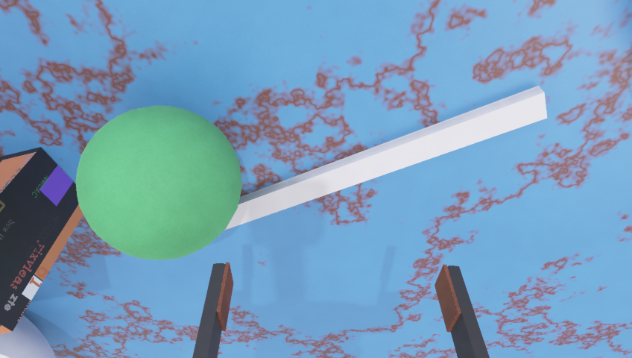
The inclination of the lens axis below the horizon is 48 degrees.
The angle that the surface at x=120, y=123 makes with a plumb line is 0 degrees.
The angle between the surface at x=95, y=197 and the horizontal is 36 degrees.
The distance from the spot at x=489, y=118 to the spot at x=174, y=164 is 11.3 cm.
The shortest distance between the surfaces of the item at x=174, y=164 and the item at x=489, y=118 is 1.8 cm.
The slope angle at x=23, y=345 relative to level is 70 degrees.
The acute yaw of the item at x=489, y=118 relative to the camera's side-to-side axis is 26 degrees.
